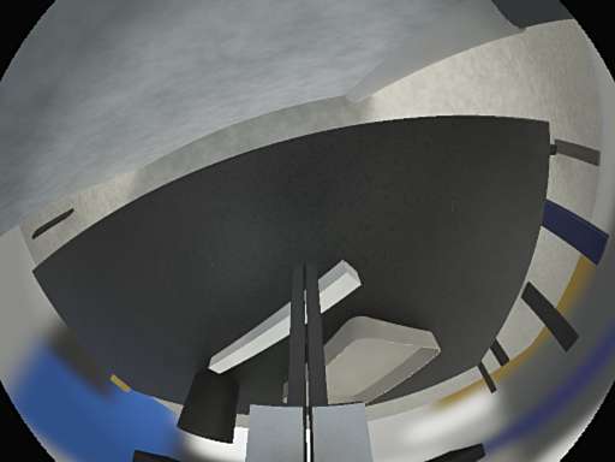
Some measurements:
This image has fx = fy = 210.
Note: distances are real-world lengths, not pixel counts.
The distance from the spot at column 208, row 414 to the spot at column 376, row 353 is 301 mm.
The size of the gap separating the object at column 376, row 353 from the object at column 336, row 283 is 54 mm.
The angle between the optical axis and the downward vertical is 25°.
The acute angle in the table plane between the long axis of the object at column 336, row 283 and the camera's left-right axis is 46°.
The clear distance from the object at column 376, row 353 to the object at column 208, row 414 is 92 mm.
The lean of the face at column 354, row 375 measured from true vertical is 90°.
